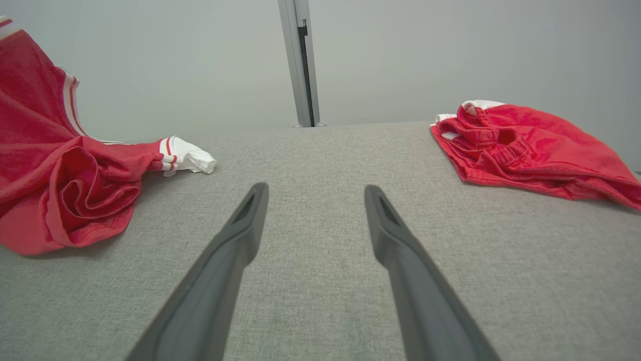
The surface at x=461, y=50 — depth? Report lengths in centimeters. Estimated at 54.9 cm.
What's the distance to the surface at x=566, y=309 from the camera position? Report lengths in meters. I'd estimate 0.141 m.
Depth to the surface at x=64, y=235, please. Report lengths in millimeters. It's about 189 mm away.
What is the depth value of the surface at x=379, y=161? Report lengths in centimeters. About 28.5 cm from the camera.
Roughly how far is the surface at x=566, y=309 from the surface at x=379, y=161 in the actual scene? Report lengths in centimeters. roughly 19.4 cm
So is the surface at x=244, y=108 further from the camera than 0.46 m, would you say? yes
